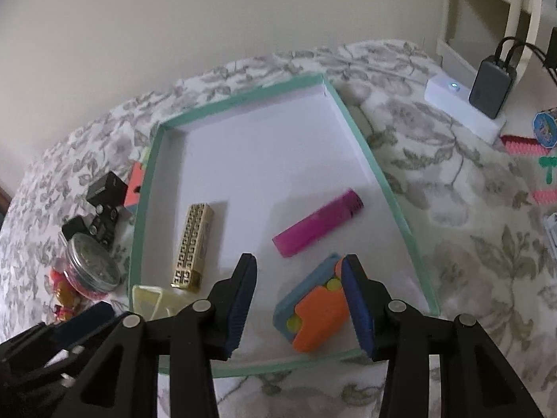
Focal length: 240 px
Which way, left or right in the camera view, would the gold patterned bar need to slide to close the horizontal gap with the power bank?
right
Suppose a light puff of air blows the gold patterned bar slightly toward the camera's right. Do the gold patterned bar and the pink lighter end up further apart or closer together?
closer together
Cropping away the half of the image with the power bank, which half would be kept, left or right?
left
